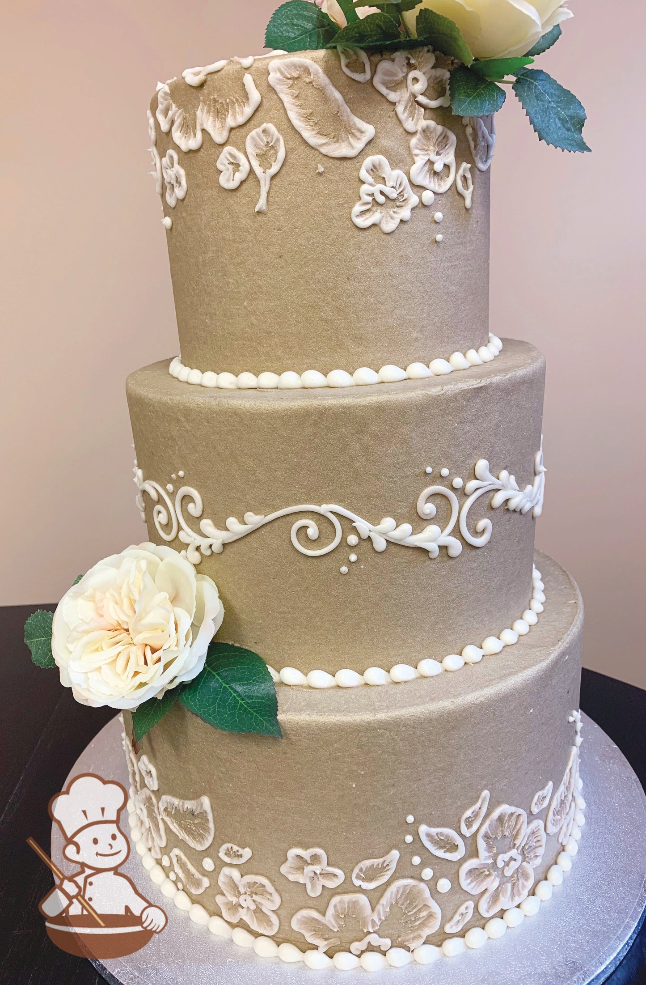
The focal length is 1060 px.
### How much is the distance from the bottom cake tier at (376, 807) to the middle cake tier at (352, 508)?
A. 6 in
B. 11 in
A.

### How much is the distance from the surface at (181, 736) to the surface at (379, 231)?
A. 20 in
B. 11 in
B.

### How much is the distance from the surface at (103, 585) to the surface at (390, 245)?
A. 2 in
B. 4 in
C. 9 in
C.

### So how far away from us is the surface at (379, 231) in this picture?
A. 6 in
B. 11 in
C. 21 in
D. 39 in
C.

### I'd like the distance from the camera to the bottom cake tier at (376, 807).
A. 13 in
B. 58 in
C. 22 in
D. 35 in
C.

